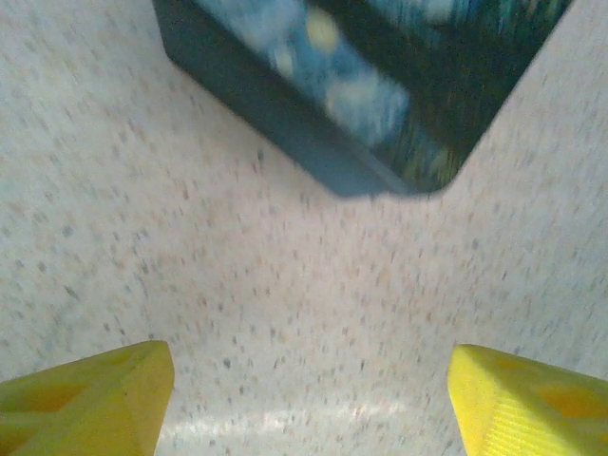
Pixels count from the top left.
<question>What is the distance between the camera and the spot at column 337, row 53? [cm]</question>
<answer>11.7 centimetres</answer>
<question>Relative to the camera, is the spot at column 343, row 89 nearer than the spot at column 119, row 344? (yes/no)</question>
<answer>yes</answer>
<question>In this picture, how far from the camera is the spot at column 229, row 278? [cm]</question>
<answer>18.4 centimetres</answer>
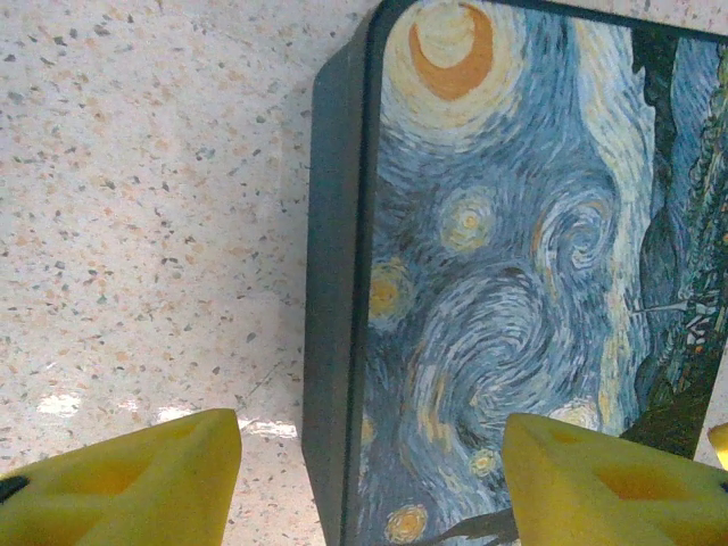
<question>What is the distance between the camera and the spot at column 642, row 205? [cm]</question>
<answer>11.7 centimetres</answer>
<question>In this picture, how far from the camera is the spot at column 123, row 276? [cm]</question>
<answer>15.5 centimetres</answer>
